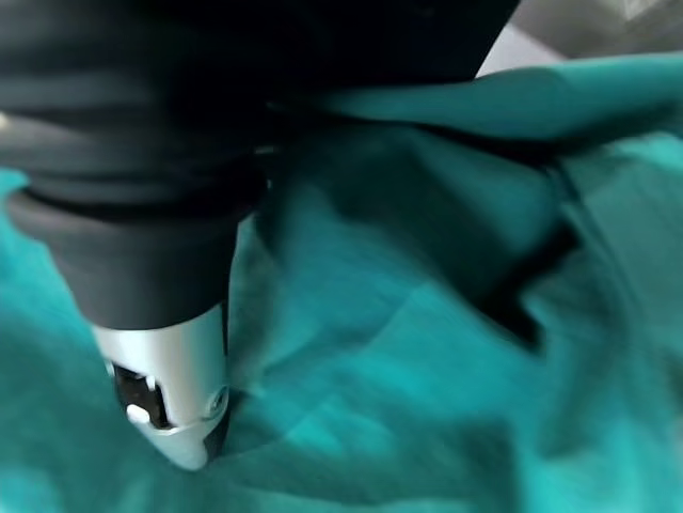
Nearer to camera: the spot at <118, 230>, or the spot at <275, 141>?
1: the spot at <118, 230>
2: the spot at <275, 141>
1: the spot at <118, 230>

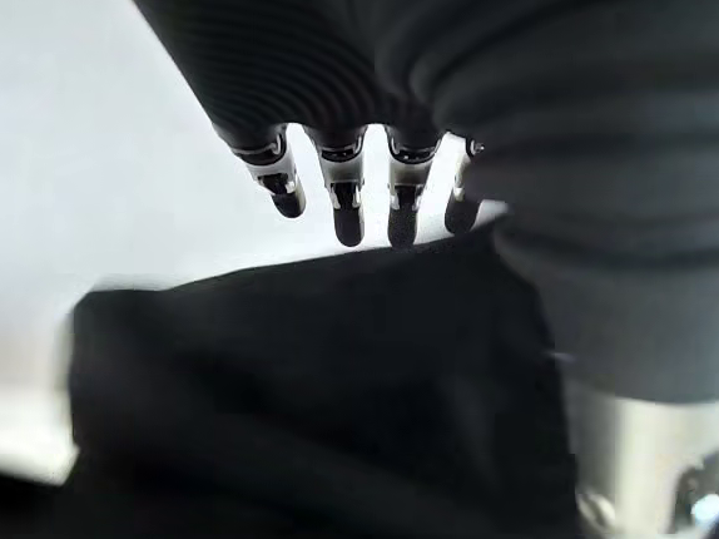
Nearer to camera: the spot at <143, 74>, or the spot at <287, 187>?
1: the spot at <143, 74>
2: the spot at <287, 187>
2: the spot at <287, 187>

